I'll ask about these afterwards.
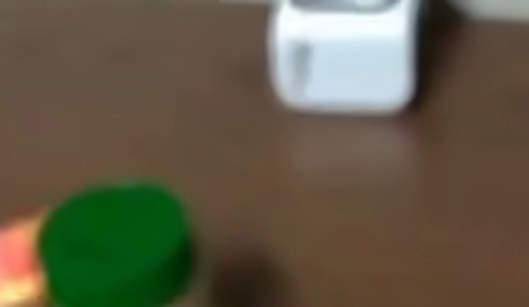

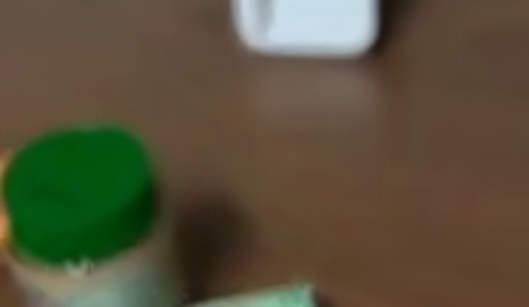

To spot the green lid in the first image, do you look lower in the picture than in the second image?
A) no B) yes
B
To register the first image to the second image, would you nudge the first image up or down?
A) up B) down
A
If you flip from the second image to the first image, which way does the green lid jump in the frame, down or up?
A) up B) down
B
